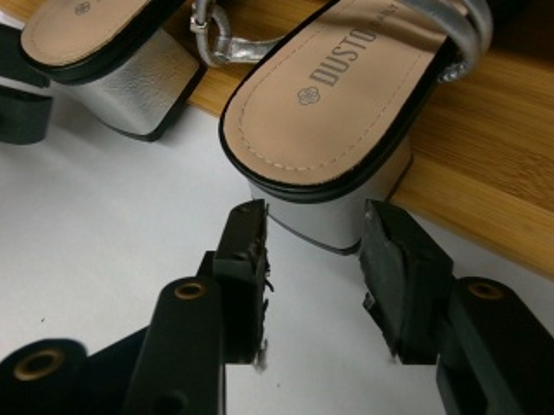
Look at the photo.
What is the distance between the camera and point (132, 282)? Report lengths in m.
0.178m
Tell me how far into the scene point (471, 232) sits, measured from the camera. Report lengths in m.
0.139m
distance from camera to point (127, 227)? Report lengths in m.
0.189m
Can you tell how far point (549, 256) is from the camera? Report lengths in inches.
5.0in
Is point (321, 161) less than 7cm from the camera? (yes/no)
no
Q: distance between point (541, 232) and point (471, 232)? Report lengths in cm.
2.2cm
